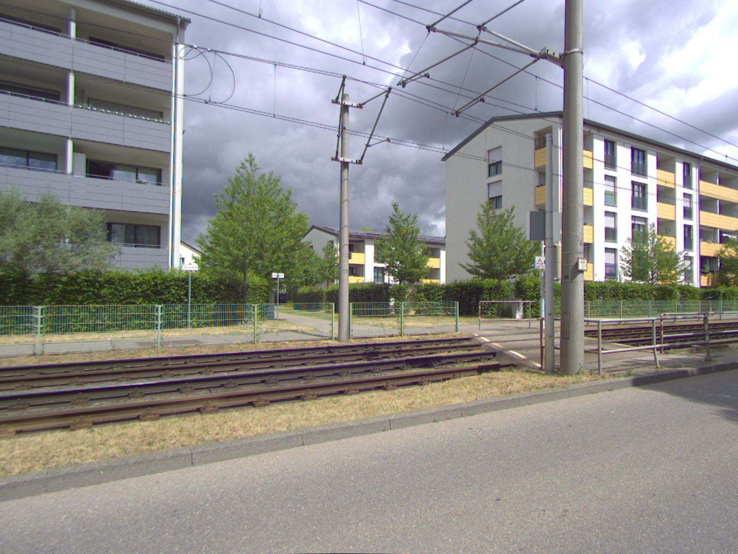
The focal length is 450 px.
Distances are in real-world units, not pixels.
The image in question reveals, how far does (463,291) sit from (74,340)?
71.8 feet

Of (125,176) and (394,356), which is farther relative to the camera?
(125,176)

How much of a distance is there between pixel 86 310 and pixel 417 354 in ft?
38.3

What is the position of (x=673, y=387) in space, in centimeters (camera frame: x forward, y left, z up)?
(680, -438, -153)

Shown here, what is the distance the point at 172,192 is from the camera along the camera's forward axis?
20274 mm

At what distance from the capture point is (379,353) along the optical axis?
36.9 feet

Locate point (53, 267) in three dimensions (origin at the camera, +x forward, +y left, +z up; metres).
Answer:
(14.89, 10.74, 0.30)

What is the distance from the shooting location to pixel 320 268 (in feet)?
142

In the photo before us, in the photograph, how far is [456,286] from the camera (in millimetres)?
28268

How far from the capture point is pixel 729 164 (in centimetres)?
4764

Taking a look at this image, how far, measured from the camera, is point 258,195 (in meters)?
23.6

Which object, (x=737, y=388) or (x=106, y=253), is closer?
(x=737, y=388)

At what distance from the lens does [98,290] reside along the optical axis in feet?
49.3

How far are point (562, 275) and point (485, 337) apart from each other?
5.79 meters

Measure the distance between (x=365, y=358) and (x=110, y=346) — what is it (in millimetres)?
6250

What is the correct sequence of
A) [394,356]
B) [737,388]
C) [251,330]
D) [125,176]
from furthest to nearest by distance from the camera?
[125,176], [251,330], [394,356], [737,388]

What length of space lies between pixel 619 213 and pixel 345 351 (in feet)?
113

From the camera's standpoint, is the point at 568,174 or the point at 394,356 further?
the point at 394,356

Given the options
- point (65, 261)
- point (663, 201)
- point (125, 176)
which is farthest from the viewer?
point (663, 201)

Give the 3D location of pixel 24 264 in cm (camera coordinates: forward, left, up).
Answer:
(1416, 1119, 38)

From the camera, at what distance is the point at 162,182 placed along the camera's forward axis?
72.2ft

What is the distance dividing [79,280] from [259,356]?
29.9ft

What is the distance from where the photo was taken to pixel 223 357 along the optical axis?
359 inches
